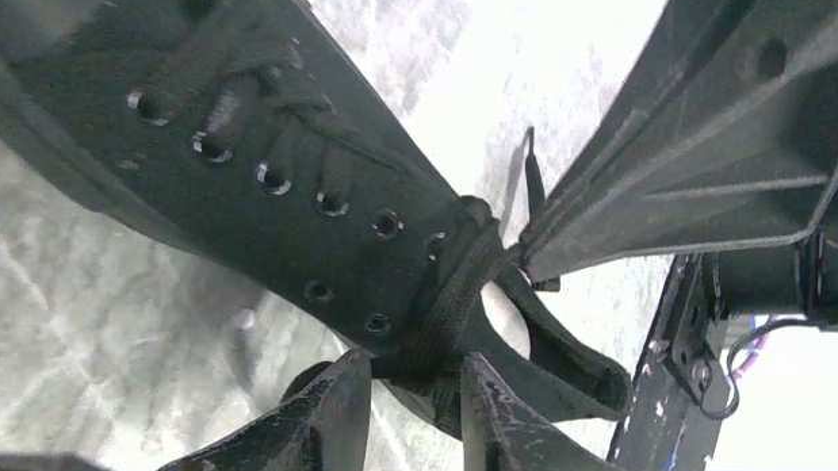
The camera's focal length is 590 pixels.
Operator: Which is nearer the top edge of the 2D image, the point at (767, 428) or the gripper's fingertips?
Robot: the gripper's fingertips
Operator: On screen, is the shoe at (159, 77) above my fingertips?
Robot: yes
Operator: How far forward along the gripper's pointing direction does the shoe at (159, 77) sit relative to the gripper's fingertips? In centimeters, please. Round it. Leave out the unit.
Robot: 4
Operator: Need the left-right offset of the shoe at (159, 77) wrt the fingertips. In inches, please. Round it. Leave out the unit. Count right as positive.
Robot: -2
